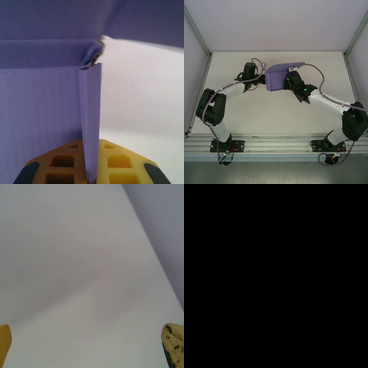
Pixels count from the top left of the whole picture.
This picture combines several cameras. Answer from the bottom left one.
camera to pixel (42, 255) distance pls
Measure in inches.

approximately 9.8 inches

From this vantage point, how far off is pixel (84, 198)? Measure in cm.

approximately 39.8 centimetres

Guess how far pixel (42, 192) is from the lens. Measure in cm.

approximately 29.7 centimetres

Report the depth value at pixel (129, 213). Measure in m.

approximately 0.580 metres

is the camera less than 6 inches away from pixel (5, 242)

no

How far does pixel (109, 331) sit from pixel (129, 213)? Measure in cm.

approximately 45.8 centimetres

